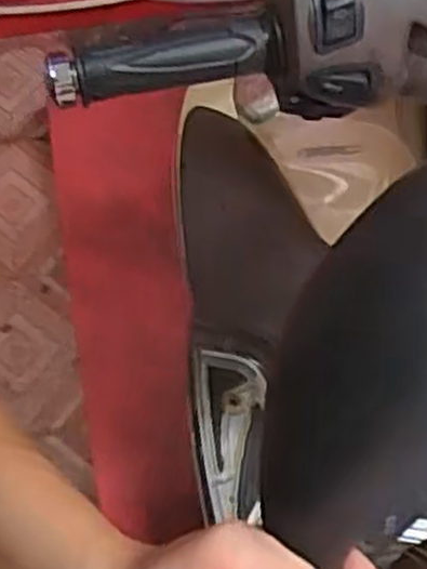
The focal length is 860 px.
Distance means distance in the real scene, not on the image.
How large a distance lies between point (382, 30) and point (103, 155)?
1142mm

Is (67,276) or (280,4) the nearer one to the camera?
(280,4)

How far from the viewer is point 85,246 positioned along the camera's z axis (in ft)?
4.99

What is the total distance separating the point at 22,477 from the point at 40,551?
0.04 meters

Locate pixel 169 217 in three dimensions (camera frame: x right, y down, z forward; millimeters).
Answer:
(-78, -117, 1497)

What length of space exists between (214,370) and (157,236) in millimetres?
404

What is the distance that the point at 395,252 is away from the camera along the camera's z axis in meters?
0.29

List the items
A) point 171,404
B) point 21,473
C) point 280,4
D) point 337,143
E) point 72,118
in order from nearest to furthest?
point 21,473
point 280,4
point 337,143
point 171,404
point 72,118

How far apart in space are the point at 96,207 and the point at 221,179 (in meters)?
0.81

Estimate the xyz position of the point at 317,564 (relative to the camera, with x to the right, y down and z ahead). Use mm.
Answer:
(33, 90, 294)

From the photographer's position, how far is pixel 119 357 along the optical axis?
148.8cm

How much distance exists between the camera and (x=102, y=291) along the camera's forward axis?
59.12 inches

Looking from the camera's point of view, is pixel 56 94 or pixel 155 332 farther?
pixel 155 332

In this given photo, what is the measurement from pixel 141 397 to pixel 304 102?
3.390 feet

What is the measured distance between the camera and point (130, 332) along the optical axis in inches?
58.14

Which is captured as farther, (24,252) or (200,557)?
(24,252)

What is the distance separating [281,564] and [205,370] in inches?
34.01

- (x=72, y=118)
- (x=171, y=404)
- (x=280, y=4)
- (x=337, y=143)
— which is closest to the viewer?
(x=280, y=4)

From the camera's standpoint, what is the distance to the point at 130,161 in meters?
1.53

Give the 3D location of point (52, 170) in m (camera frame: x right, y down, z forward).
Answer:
(-0.305, -0.215, 1.599)

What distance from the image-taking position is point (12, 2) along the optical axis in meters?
1.61

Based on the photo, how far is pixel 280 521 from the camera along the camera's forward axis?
0.31 m

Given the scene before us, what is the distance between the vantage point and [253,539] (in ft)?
0.98
